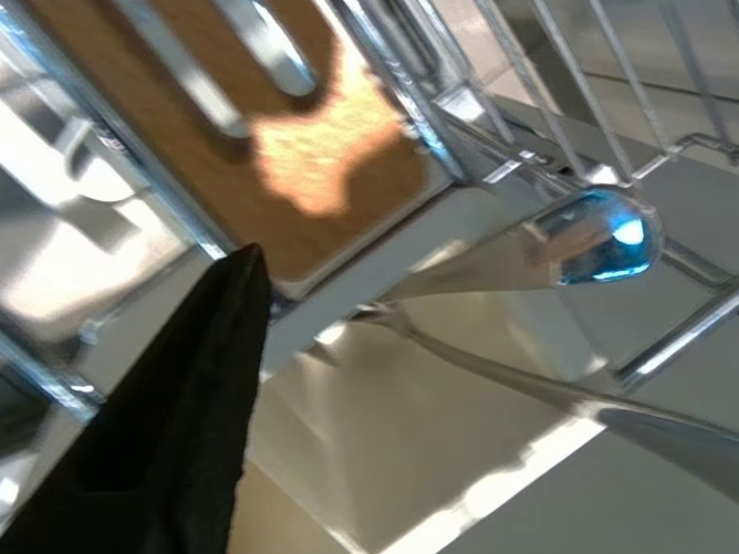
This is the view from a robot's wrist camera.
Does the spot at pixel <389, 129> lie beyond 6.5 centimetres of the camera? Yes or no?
yes
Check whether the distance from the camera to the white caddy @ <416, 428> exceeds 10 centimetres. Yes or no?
yes
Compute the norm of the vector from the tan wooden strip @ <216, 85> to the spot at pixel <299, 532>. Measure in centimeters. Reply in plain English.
The spot at pixel <299, 532> lies at a distance from the tan wooden strip @ <216, 85> of about 12.6 centimetres.
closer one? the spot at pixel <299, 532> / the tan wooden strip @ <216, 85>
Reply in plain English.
In this photo, of the spot at pixel <299, 532> and the tan wooden strip @ <216, 85>, the one closer to the camera is the tan wooden strip @ <216, 85>.
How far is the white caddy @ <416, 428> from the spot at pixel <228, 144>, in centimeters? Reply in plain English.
Between the white caddy @ <416, 428> and the spot at pixel <228, 144>, the distance is 10.4 centimetres.
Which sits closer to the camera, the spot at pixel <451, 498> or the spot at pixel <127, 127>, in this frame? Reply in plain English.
The nearer to the camera, of the spot at pixel <451, 498> and the spot at pixel <127, 127>, is the spot at pixel <127, 127>.
